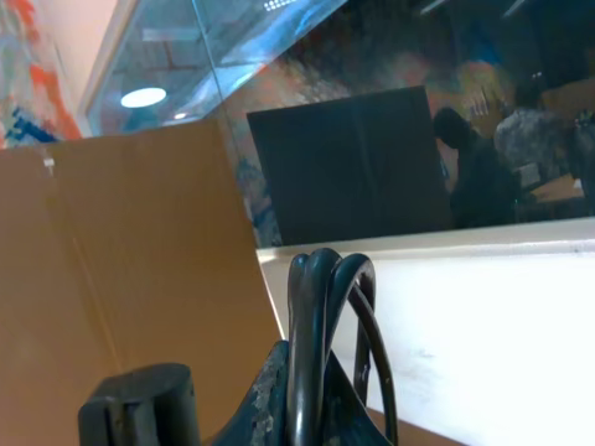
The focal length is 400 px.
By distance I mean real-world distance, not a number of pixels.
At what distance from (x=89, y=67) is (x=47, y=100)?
46.6 cm

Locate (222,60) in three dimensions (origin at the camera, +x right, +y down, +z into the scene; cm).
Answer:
(-21.2, -46.4, 114.7)

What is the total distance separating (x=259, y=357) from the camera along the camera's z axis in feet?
3.623

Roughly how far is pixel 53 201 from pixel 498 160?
85.1cm

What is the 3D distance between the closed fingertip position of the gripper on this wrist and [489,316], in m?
0.601

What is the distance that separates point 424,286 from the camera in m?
0.695

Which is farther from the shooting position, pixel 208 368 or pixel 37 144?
pixel 208 368

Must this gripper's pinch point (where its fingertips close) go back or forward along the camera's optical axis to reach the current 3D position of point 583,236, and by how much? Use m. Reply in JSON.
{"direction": "forward", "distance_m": 0.396}

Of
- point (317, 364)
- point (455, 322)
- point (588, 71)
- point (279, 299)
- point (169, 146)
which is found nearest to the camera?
point (317, 364)

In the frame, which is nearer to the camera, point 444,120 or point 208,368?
point 444,120

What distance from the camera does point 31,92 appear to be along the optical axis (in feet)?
7.194

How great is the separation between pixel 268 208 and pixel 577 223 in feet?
2.601

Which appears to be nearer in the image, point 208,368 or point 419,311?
point 419,311

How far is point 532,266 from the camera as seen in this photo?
53.6 cm

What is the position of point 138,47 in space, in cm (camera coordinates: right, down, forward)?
(-61.2, -67.5, 155.4)

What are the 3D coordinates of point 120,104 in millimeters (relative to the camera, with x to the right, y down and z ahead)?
(-823, -553, 1890)

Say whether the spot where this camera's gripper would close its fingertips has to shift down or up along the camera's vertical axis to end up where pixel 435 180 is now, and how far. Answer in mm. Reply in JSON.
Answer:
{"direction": "up", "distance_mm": 112}

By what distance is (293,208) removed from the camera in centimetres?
107.6

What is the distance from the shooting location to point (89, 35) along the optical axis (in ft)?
6.003

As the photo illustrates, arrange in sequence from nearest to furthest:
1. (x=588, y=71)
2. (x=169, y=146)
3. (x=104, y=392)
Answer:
(x=104, y=392)
(x=588, y=71)
(x=169, y=146)

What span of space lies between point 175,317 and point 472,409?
66.4 centimetres

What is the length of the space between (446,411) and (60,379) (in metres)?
0.764

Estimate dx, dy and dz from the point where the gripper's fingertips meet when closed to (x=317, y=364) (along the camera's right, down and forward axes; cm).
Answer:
(0.1, -0.9, -2.3)

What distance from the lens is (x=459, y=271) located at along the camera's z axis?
62.9 cm

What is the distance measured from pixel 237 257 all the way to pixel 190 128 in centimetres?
35.5

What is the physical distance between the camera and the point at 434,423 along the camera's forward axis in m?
0.771

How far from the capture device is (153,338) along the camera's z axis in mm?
935
